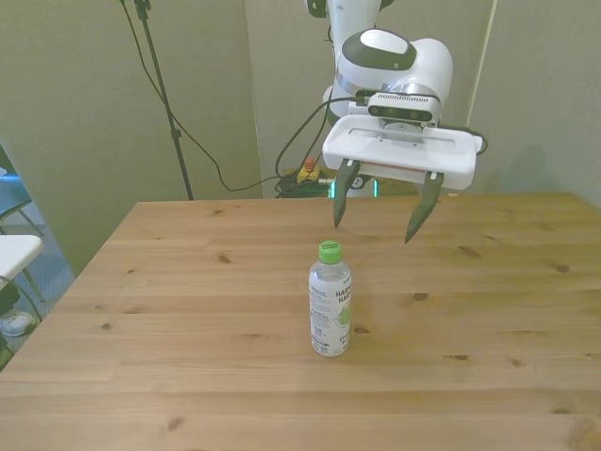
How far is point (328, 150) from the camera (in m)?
0.511
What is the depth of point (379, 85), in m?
0.545
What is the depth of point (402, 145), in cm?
49.0
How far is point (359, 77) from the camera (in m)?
0.539
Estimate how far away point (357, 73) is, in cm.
53.6
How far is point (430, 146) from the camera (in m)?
0.480
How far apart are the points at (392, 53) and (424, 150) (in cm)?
15.3
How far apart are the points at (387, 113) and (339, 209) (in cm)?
16.1
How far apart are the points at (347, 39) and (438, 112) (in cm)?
16.9
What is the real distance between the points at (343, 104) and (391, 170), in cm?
16.0
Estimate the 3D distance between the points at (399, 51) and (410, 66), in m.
0.026
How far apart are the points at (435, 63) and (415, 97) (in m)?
0.083
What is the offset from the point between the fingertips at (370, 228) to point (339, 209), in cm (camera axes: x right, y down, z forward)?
-3.6, -2.5, 1.2
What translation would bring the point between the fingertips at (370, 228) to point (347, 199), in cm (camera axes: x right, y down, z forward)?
-2.4, -3.7, 2.9
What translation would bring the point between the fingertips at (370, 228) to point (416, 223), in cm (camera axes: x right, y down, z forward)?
5.1, -0.7, -1.5
